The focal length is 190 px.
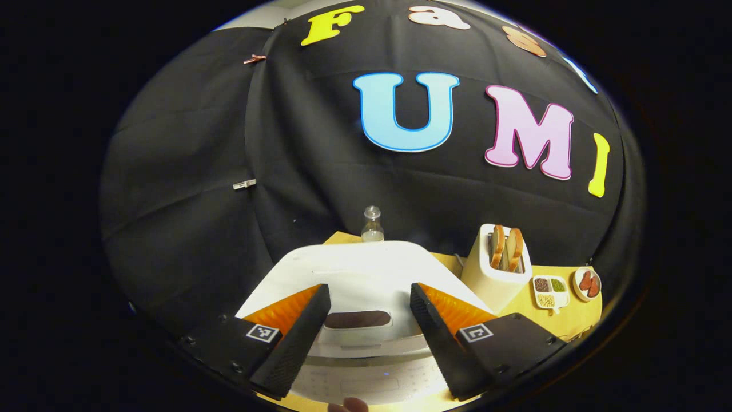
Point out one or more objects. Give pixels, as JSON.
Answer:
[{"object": "dark button", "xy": [365, 319]}, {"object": "rice cooker", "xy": [366, 274]}]

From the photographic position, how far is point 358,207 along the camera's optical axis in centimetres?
62.3

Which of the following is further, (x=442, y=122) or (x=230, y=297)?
(x=230, y=297)

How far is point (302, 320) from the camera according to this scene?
0.091m

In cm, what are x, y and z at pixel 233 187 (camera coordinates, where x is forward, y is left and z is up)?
(62.3, 57.0, 10.5)

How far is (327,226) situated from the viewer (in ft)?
2.319

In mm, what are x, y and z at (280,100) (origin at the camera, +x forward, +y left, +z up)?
(530, 333, 472)

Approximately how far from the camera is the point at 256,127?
594 millimetres

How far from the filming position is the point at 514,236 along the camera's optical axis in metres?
0.276

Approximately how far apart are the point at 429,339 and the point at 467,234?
1.796ft

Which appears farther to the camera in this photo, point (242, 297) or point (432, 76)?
point (242, 297)

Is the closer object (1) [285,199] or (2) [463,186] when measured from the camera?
(2) [463,186]

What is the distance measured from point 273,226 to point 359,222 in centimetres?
43.2

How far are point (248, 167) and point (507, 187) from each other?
3.244ft

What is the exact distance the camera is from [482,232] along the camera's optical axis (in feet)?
1.224

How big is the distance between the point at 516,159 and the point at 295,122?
74.3 centimetres

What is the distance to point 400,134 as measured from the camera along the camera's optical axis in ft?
1.585

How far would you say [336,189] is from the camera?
620 millimetres
